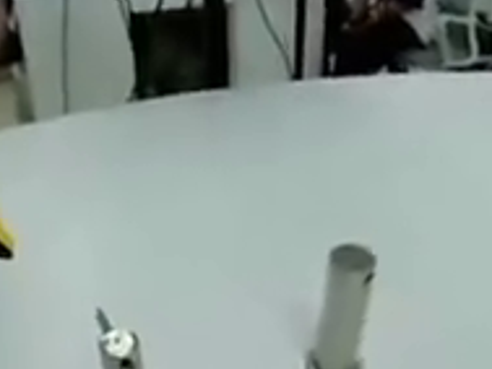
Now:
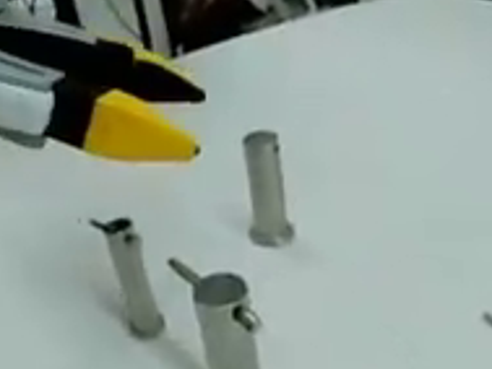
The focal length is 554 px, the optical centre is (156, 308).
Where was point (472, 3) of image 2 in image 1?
out of view
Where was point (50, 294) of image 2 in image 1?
[57, 354]
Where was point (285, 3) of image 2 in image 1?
[448, 42]
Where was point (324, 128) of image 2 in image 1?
[446, 228]
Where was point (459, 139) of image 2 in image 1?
out of view
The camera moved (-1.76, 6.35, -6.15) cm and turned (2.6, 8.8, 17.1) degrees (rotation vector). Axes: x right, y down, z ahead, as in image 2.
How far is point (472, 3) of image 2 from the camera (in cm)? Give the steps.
In image 1: out of view, so can't triangulate
Estimated depth ≈ 76.9 cm
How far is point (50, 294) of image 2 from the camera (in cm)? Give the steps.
In image 1: (57, 354)
Lens distortion: small
Corrected for the turn = (57, 354) rotated by (-2.6, -8.8, -17.1) degrees = (-11, 423)
Shift in y = 423 − 294 = 129 px
Pixels from centre = 423 − 308 = 115 px
Depth = (focal length × move down − pixels from centre × move ahead) ÷ shift = (554 × 6.35 − 115 × (-6.15)) ÷ 129 = (3517.9 − (-707.25)) ÷ 129 = 4225.15 ÷ 129 = 32.8 cm
